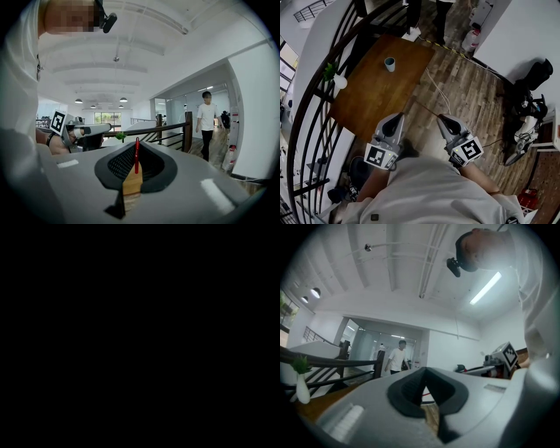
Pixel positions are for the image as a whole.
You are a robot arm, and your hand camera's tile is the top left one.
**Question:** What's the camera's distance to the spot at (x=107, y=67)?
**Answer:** 9.3 feet.

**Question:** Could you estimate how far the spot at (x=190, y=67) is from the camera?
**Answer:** 4.2 feet.

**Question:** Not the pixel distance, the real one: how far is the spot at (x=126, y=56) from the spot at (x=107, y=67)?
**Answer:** 3.6 feet.

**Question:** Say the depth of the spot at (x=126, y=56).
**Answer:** 7.9 feet.

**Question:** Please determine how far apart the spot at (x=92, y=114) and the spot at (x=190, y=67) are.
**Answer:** 27.1 feet.

